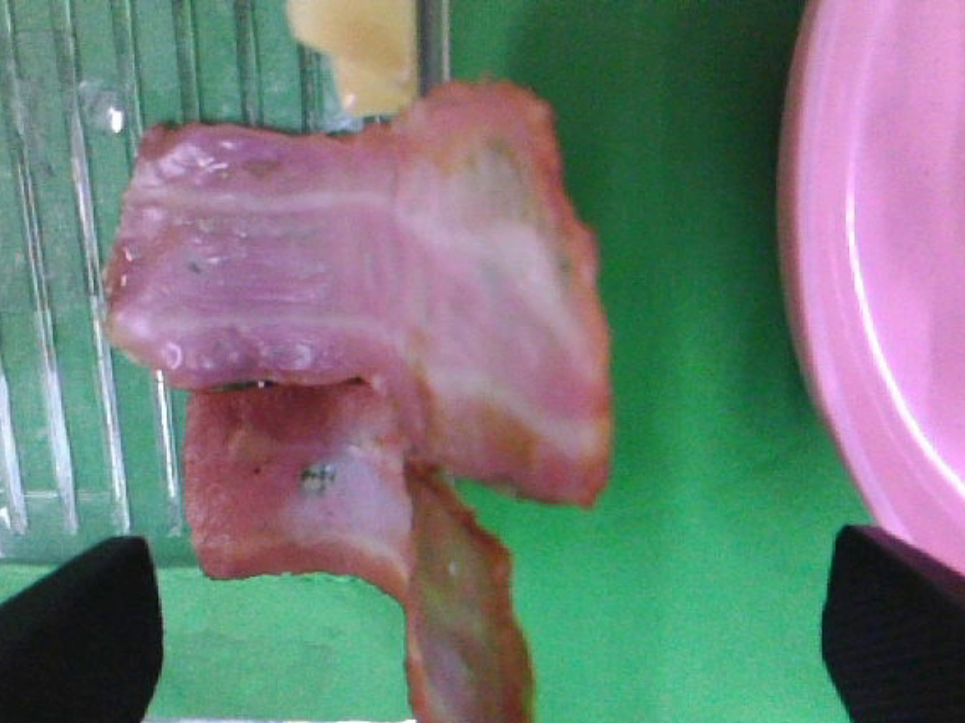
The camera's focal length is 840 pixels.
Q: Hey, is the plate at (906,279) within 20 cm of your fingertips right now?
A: yes
